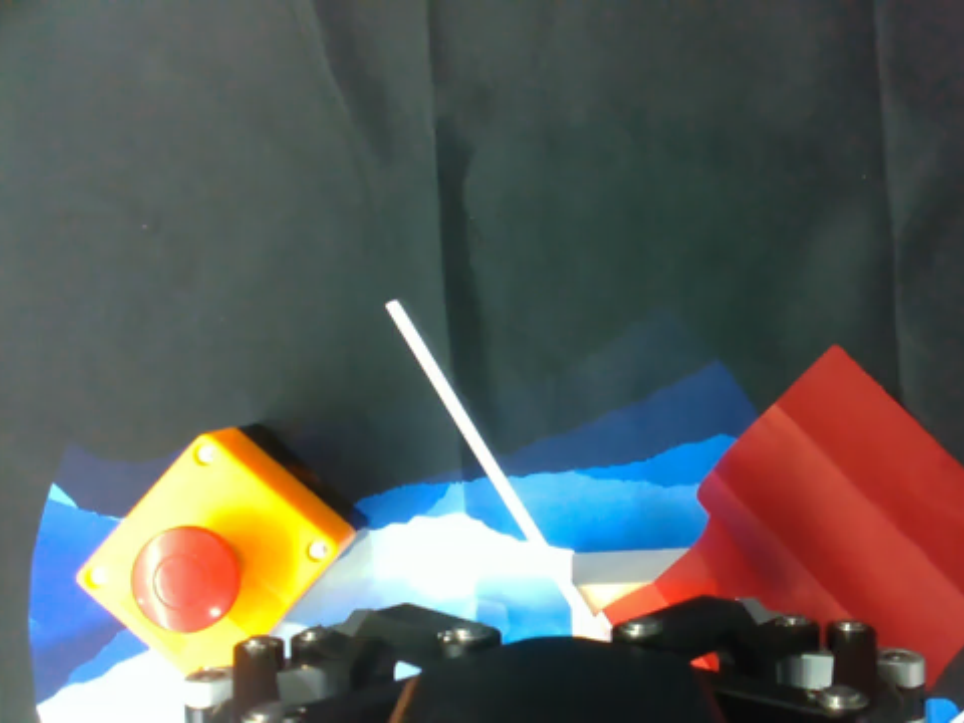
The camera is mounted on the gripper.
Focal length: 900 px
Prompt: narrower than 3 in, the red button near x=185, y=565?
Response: yep

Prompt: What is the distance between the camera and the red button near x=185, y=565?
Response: 33.6 cm

